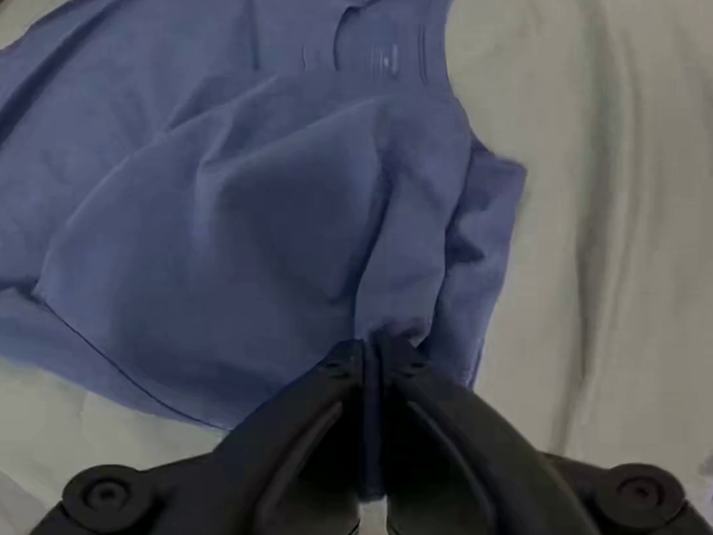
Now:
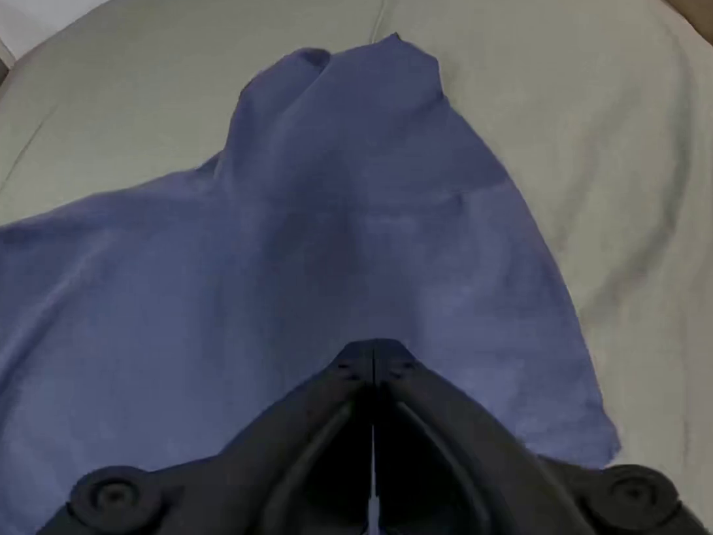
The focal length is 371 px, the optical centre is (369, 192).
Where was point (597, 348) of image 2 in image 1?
out of view
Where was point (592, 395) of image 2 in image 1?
out of view
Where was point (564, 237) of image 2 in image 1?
out of view
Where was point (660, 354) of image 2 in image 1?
out of view
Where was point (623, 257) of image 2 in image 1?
out of view
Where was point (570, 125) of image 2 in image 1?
out of view
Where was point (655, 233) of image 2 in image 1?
out of view
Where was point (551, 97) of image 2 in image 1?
out of view
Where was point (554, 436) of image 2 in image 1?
out of view
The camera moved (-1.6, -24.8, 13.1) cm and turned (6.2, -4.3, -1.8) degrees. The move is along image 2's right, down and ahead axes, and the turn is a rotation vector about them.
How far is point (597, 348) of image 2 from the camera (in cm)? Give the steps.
In image 1: out of view, so can't triangulate
Depth by eye ≈ 15.2 cm
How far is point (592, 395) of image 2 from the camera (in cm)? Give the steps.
In image 1: out of view, so can't triangulate
Depth by eye ≈ 14.0 cm
